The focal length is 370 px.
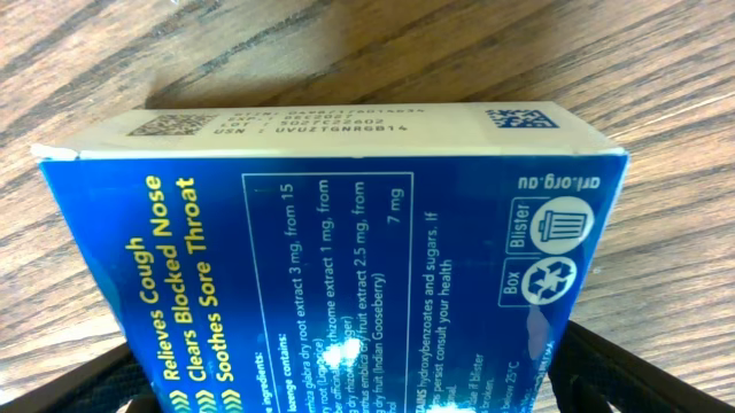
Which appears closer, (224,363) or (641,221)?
(224,363)

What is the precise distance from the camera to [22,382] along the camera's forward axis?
122 millimetres

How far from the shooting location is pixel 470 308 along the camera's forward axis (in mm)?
59

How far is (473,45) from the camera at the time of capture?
6.9 cm

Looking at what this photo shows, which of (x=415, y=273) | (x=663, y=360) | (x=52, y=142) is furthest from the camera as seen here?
(x=663, y=360)

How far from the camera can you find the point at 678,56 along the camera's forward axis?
6.9cm

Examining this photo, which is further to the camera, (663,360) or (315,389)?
(663,360)

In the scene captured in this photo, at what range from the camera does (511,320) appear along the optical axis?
0.060 metres

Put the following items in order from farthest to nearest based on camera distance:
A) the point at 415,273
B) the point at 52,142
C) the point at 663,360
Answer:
the point at 663,360 → the point at 52,142 → the point at 415,273

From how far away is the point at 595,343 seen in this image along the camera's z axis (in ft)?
0.247

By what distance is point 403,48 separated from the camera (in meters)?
0.070

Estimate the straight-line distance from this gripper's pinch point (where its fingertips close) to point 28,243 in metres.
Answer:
0.090

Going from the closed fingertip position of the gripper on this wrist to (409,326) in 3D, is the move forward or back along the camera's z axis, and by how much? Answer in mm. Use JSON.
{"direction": "back", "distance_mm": 34}

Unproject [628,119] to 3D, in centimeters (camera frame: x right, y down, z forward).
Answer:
(5.4, -1.7, 7.5)

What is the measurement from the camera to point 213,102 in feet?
0.249

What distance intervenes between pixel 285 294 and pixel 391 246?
0.019 metres

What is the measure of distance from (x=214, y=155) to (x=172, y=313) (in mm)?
30

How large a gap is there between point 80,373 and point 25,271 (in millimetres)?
53

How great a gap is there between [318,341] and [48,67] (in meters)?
0.076

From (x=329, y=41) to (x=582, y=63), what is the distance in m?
0.048

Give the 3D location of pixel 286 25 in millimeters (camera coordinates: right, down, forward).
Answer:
(-14, -33, 69)

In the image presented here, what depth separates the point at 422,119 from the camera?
6.1 centimetres

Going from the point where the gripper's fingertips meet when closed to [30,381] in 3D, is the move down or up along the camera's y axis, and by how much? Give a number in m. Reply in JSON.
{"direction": "down", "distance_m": 0.023}

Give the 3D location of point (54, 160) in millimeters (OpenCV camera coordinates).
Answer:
(-43, -6, 51)

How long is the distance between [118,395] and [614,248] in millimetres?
113

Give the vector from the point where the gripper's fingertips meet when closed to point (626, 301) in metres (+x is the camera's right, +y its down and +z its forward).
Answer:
(0.070, -0.009, 0.003)
